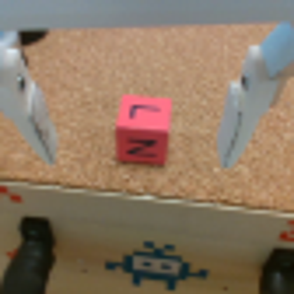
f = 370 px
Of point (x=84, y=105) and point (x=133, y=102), point (x=133, y=102) is higher.
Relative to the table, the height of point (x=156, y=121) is 3.6 centimeters.
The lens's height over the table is 19.8 centimeters.
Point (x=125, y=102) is 3.6 centimeters above the table.
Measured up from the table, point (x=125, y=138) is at 2.5 centimeters.
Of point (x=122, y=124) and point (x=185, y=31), point (x=185, y=31) is lower.
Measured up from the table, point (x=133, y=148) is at 1.5 centimeters.
